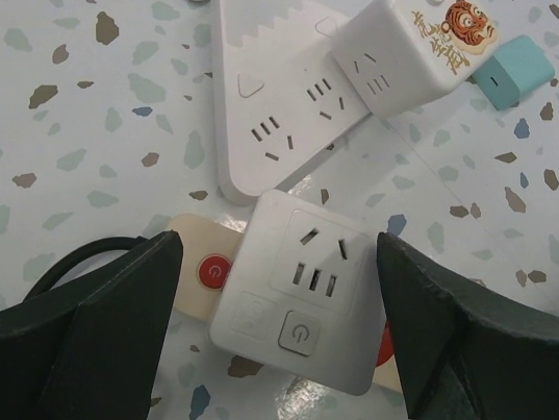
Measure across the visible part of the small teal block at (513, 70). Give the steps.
Real span ≈ 5.1 cm
Endpoints: (484, 92), (542, 50)
Apparent span = sqrt((542 - 484)^2 + (92 - 50)^2) = 72 px
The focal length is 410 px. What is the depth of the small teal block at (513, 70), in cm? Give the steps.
Distance from the camera = focal length * real span / apparent span = 410 * 5.1 / 72 = 29.0 cm
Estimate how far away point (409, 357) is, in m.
0.109
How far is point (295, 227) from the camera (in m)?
0.150
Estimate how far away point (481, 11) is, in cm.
20.3
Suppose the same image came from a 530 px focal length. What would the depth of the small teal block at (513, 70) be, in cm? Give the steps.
Distance from the camera = focal length * real span / apparent span = 530 * 5.1 / 72 = 37.5 cm
